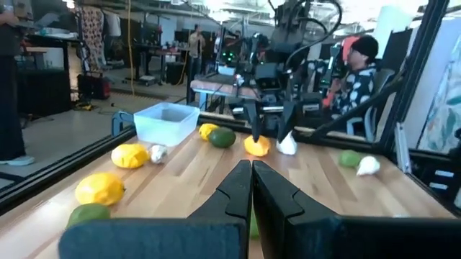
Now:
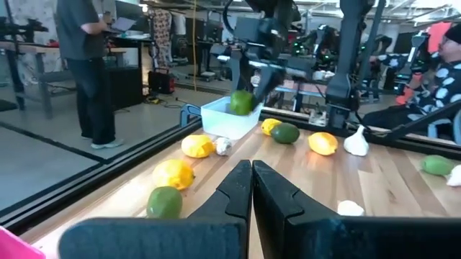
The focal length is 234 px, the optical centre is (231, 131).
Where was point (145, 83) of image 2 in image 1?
[74, 87]
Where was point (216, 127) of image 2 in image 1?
[151, 135]
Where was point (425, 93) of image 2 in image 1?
[343, 95]
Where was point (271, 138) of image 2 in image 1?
[208, 143]
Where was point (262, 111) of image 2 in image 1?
[200, 116]
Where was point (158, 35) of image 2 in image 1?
[89, 35]
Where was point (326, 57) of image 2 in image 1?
[261, 63]
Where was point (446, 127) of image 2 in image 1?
[359, 125]
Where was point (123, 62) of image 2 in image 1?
[44, 64]
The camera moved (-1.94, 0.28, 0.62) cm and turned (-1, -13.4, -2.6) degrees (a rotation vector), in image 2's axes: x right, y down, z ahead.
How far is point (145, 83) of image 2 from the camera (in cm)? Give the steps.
Match in image 1: (74, 87)
Lens distortion: small
Without the rotation = (74, 87) rotated by (1, 13.4, 2.6) degrees = (145, 83)
Disparity in x = 145 − 145 = 0 px, too small to triangulate
Depth by eye ≈ 432.5 cm
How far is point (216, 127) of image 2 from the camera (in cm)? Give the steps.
Match in image 1: (151, 135)
Lens distortion: small
Without the rotation = (151, 135) rotated by (1, 13.4, 2.6) degrees = (209, 129)
Disparity in x = 209 − 216 = -7 px, too small to triangulate
Depth by eye ≈ 63.1 cm
